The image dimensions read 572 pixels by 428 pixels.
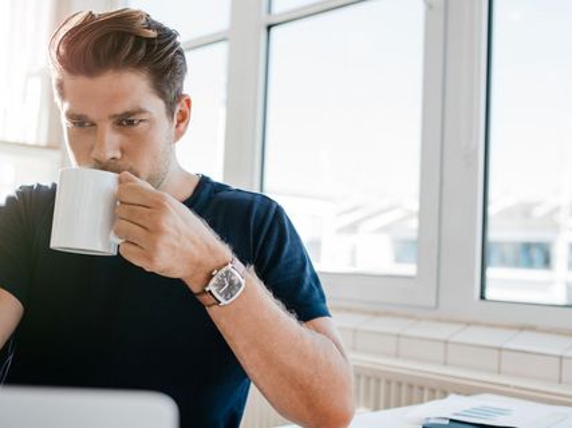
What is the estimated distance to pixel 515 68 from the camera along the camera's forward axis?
6.26 feet

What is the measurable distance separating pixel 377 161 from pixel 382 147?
0.15 feet

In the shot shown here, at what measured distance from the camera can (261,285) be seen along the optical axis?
92 centimetres

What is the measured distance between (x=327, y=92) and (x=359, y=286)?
2.21ft

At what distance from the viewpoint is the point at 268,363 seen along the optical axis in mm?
900

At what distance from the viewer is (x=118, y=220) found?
0.79 meters

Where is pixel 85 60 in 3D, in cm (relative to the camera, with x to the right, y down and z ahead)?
(-32, -24, 107)

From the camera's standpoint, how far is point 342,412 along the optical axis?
0.96 metres

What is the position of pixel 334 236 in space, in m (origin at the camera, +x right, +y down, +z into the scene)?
(0.16, 0.07, 2.28)

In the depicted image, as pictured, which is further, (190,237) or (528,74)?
(528,74)

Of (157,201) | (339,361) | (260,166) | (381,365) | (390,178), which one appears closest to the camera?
(157,201)

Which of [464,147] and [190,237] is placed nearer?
[190,237]

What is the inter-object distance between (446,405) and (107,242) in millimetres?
718

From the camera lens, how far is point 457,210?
1.92 meters

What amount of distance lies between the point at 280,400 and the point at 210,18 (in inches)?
87.4

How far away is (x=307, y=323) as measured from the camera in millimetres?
1053

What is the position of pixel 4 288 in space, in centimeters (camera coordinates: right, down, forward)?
(-44, 12, 106)

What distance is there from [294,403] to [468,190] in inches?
44.4

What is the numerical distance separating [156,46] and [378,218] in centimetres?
119

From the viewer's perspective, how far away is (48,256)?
3.67 feet

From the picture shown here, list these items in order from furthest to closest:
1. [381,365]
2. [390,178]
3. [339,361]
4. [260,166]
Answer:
1. [260,166]
2. [390,178]
3. [381,365]
4. [339,361]

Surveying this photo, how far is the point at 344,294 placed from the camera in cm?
217

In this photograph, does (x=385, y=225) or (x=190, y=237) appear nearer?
(x=190, y=237)
